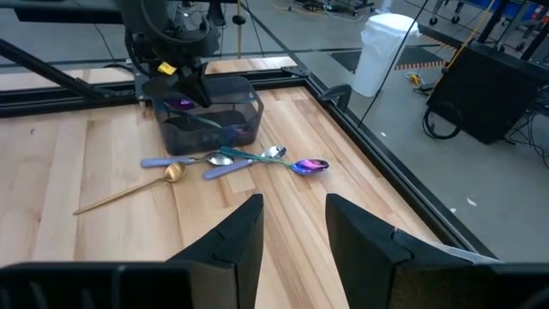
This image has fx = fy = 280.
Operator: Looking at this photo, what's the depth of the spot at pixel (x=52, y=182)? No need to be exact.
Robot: 45 centimeters
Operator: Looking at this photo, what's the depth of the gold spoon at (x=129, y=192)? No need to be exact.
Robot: 45 centimeters
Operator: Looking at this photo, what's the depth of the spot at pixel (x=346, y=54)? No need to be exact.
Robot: 331 centimeters
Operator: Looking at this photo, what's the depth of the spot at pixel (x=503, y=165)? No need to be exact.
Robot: 207 centimeters
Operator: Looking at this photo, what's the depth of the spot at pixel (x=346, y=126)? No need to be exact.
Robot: 65 centimeters
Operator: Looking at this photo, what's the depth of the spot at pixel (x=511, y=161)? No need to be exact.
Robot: 212 centimeters
